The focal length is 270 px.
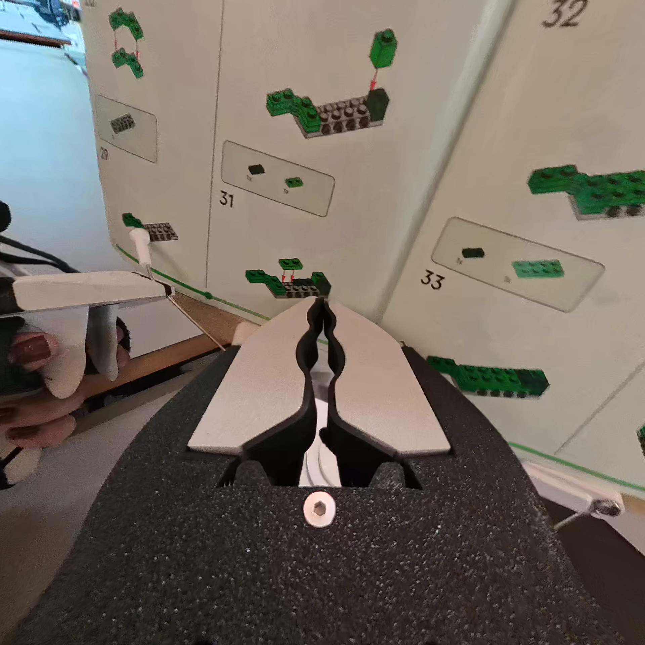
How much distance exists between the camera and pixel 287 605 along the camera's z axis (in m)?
0.04

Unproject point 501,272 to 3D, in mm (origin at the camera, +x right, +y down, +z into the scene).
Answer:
(69, -19, 105)

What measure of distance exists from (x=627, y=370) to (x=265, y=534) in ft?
0.47

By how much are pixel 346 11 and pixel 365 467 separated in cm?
14.2

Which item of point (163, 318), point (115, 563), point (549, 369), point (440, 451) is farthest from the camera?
point (163, 318)

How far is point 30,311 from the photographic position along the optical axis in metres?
0.12

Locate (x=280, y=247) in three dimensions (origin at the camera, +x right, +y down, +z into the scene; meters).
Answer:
(-0.020, -0.036, 0.129)

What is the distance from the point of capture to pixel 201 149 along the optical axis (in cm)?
12.4

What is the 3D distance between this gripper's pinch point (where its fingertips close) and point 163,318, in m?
0.24

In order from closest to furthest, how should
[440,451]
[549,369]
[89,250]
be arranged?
1. [440,451]
2. [549,369]
3. [89,250]

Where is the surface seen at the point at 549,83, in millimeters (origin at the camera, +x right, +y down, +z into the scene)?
(70, -73, 83)

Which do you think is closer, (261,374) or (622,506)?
(261,374)

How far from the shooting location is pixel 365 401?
0.246 ft

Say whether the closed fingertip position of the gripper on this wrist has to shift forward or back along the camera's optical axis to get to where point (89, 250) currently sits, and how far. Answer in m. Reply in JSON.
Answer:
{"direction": "forward", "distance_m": 0.224}

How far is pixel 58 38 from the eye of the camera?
2.09 meters

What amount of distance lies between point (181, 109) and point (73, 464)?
0.29 metres

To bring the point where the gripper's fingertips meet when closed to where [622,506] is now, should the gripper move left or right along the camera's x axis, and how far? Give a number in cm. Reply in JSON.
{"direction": "right", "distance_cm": 13.7}

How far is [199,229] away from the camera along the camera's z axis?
141mm

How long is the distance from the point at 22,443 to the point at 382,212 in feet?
0.75

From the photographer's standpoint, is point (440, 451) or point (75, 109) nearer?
point (440, 451)

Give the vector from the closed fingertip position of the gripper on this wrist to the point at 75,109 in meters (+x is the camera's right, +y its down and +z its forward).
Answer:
(-0.732, -0.622, 0.659)

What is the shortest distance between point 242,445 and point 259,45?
0.14 metres

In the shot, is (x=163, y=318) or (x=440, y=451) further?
(x=163, y=318)

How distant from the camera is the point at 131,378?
0.28 metres

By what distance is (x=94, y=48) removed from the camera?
12.5 centimetres

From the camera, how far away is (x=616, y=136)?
0.08m

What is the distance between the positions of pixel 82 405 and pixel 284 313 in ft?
0.95
